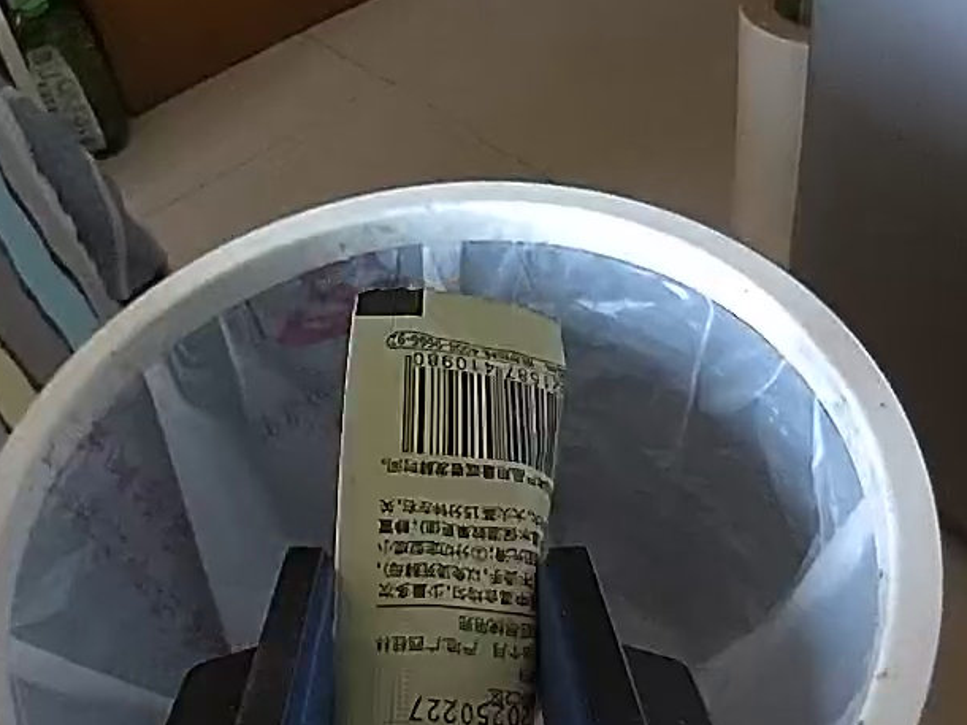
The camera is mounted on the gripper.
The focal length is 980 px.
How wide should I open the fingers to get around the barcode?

0.5 inches

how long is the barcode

0.8 inches

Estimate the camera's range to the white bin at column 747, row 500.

11.5 inches

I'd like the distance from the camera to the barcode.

5.1 inches

